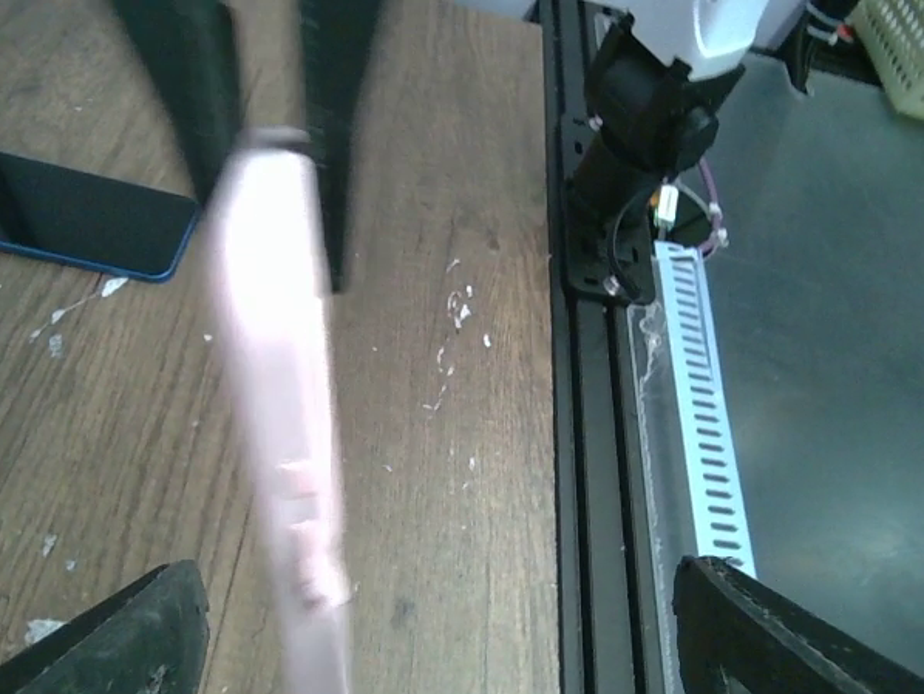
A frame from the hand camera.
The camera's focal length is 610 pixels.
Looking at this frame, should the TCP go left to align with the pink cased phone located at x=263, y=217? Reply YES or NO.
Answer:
YES.
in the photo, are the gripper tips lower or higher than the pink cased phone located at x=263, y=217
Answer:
Lower.
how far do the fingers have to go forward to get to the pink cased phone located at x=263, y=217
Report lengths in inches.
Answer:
0.5 inches.
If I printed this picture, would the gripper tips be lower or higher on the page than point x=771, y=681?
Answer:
Higher.
